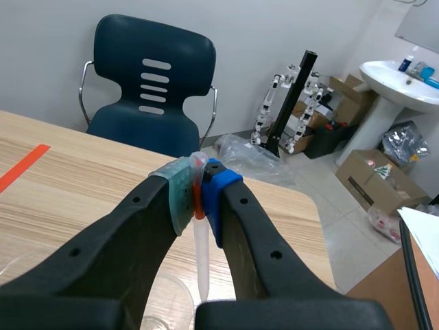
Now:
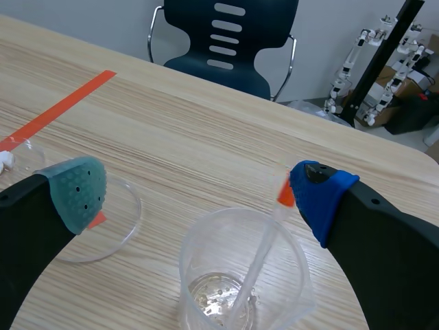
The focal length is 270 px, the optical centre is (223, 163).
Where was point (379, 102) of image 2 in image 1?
[296, 133]
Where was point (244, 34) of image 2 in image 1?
[171, 84]
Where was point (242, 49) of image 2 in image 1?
[171, 97]
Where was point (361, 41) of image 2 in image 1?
[275, 84]
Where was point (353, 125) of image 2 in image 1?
[277, 153]
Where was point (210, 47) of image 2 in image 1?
[141, 95]
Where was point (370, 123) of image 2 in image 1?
[290, 151]
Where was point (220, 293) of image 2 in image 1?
out of view
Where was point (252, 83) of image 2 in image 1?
[182, 127]
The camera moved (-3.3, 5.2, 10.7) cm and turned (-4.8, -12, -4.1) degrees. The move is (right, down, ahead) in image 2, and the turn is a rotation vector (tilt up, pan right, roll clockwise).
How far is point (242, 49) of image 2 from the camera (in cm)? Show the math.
Same point in image 1: (171, 97)
Lens distortion: small
Corrected for the turn = (171, 97) rotated by (4.8, 12, 4.1) degrees = (233, 72)
Parallax in y = 72 - 49 = 23 px
Pixels from centre = 72 - 163 = -91 px
Depth = (focal length * move down - pixels from centre * move ahead) / parallax = (270 * 5.2 - (-91) * 10.7) / 23 = (1404 - (-973.7)) / 23 = 2377.7 / 23 = 103.4 cm
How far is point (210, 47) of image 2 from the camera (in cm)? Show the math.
Same point in image 1: (141, 95)
Lens distortion: small
Corrected for the turn = (141, 95) rotated by (4.8, 12, 4.1) degrees = (204, 70)
Parallax in y = 70 - 47 = 23 px
Pixels from centre = 70 - 163 = -93 px
Depth = (focal length * move down - pixels from centre * move ahead) / parallax = (270 * 5.2 - (-93) * 10.7) / 23 = (1404 - (-995.1)) / 23 = 2399.1 / 23 = 104.3 cm
